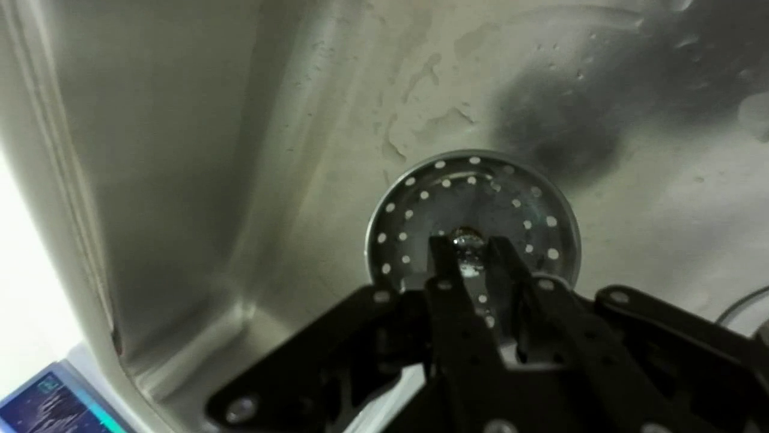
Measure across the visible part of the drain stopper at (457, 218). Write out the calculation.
Actual span ≈ 7.9 cm
Edge pixels: (370, 222), (573, 214)
Span in the image = √((573 − 370)² + (222 − 214)²) = 203 px
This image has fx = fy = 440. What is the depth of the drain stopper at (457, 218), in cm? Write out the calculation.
Distance from the camera = focal length × actual span / span in the image = 440 × 7.9 / 203 = 17.1 cm
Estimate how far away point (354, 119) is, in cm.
23.7
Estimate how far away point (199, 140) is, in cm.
22.6
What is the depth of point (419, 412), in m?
0.08
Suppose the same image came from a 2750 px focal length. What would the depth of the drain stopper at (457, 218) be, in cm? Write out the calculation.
Distance from the camera = focal length × actual span / span in the image = 2750 × 7.9 / 203 = 107.0 cm
